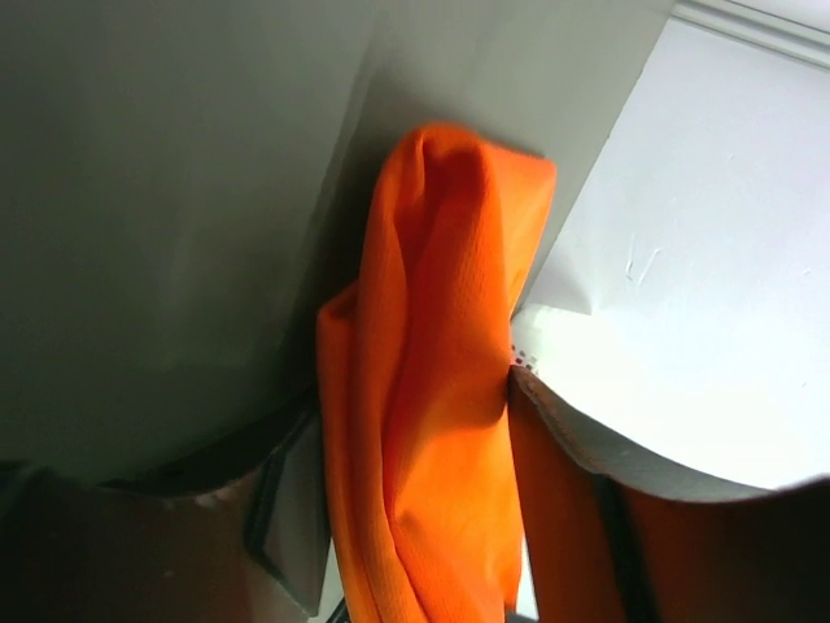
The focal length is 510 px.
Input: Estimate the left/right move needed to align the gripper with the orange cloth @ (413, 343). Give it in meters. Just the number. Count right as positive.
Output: -0.003
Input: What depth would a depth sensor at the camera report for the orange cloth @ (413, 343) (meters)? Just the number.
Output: 0.120
